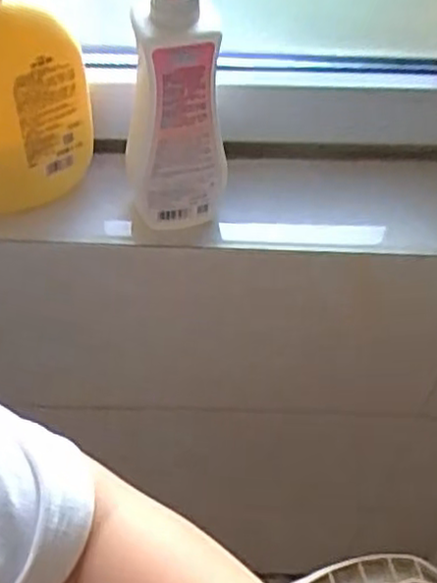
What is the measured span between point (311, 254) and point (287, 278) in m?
0.038

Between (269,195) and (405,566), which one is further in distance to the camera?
(269,195)

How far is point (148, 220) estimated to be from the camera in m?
0.663

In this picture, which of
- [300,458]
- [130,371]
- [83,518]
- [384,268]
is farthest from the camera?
[300,458]

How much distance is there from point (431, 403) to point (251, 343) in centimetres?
25.8

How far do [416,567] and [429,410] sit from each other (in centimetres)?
42.6

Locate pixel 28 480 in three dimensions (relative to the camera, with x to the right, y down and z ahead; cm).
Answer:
(-7.3, 7.3, 27.4)

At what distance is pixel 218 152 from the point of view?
61.5 centimetres

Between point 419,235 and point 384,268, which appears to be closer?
point 384,268

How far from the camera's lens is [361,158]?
73.9 cm

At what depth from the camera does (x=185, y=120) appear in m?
0.578

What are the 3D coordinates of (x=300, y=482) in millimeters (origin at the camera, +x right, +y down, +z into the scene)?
(116, 268, 999)

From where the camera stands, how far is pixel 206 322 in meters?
0.768

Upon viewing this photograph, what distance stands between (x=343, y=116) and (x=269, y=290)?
190 millimetres

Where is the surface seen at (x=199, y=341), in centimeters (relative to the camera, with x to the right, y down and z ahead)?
(-2.1, 5.6, 80.3)

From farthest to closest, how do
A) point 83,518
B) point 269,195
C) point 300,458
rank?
point 300,458 > point 269,195 > point 83,518

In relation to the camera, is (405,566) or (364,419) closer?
(405,566)

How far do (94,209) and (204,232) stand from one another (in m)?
0.113

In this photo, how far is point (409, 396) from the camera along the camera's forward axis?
2.860 ft

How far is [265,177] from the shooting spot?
0.759m

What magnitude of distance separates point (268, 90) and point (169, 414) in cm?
44.9

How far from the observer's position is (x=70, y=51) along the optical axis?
588 mm

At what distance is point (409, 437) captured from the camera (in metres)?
0.943
